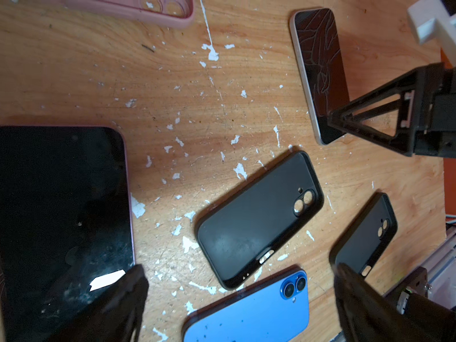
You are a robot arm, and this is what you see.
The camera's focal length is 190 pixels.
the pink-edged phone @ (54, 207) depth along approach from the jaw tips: 3.8 cm
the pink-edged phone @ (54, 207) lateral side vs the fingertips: Left
